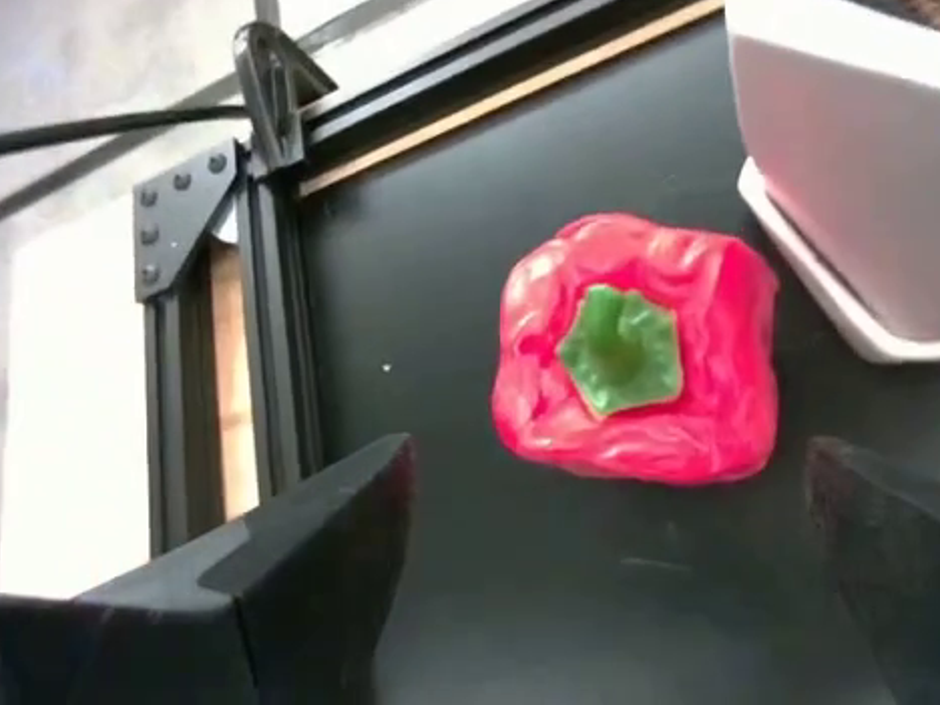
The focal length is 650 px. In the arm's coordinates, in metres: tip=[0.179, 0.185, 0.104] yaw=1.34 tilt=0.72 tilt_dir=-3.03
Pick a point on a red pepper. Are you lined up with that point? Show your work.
Red pepper: at (639, 374)
Spot straight below the gripper: (649, 487)
Offset right in the picture ≈ 0.001 m
Offset up in the picture ≈ 0.024 m
Picture right, in the arm's axes = (cos(yaw), sin(yaw)) = (cos(1.34), sin(1.34)) = (0.229, 0.973)
Picture up, in the arm's axes = (-sin(yaw), cos(yaw)) = (-0.973, 0.229)
Move = offset right · picture right + offset up · picture up = 0.001 · (0.229, 0.973) + 0.024 · (-0.973, 0.229) = (-0.023, 0.006) m
Goal = tip + move = (0.179, 0.185) + (-0.023, 0.006) = (0.156, 0.191) m
Distance to move = √((-0.023)² + 0.006²) = 0.024 m
Lined up (within 0.02 m)? 0.024 ≥ 0.02, so no
